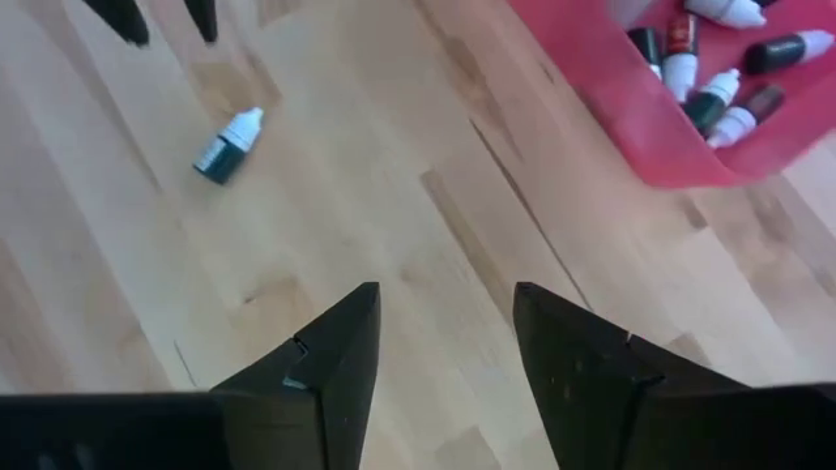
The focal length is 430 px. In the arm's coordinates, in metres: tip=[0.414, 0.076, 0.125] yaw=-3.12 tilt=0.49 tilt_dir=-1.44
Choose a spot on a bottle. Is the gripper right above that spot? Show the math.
Bottle: pixel (229, 145)
Spot straight below the gripper: (448, 296)
Gap right in the picture ≈ -0.119 m
Gap up in the picture ≈ 0.083 m
Picture right, in the arm's axes = (cos(yaw), sin(yaw)) = (cos(-3.12), sin(-3.12)) = (-1.000, -0.022)
Picture up, in the arm's axes = (-sin(yaw), cos(yaw)) = (0.022, -1.000)
Move = gap right * picture right + gap up * picture up = -0.119 * (-1.000, -0.022) + 0.083 * (0.022, -1.000) = (0.121, -0.080) m
Target = tip + move = (0.414, 0.076) + (0.121, -0.080) = (0.535, -0.004) m
Length of the move = sqrt(0.121^2 + (-0.080)^2) = 0.145 m
Lined up (within 0.02 m)? 0.145 >= 0.02, so no
